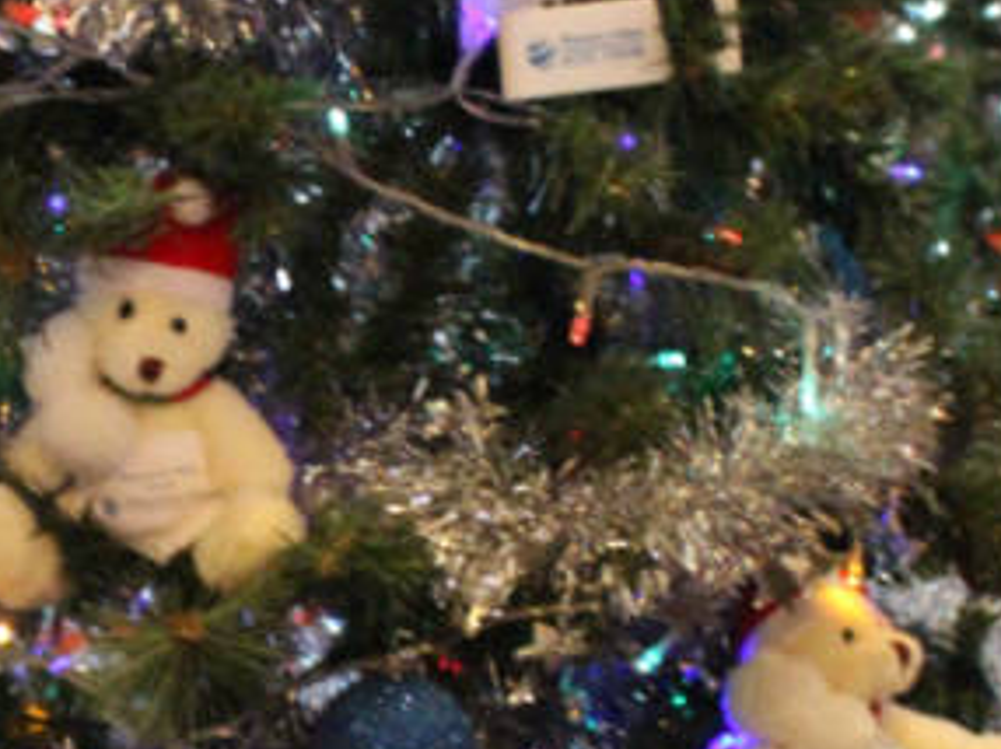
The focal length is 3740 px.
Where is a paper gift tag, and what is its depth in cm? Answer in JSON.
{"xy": [600, 47], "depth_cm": 149.8}
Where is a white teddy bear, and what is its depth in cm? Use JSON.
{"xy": [141, 421], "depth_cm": 148.8}
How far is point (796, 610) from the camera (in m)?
1.562
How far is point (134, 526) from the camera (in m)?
1.489
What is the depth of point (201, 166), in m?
1.474
